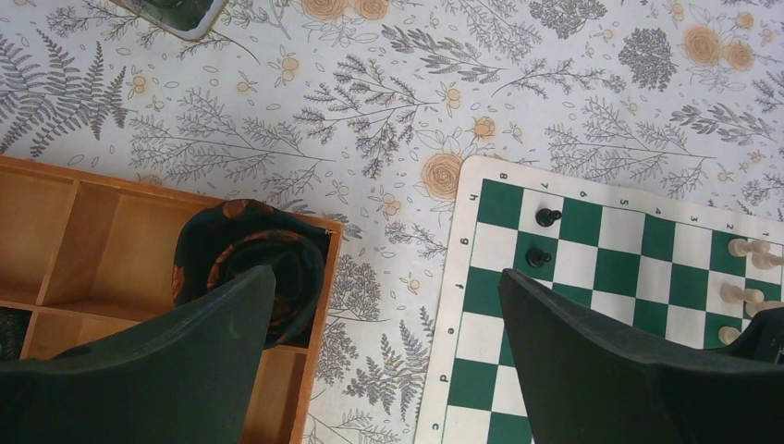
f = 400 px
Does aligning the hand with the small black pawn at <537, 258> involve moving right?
Yep
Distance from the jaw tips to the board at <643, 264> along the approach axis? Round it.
0.12 m
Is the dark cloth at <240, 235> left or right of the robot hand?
Left
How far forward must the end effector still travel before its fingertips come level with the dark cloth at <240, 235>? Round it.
0.07 m
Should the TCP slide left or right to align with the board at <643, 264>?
Right
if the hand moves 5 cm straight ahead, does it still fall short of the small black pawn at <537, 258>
Yep
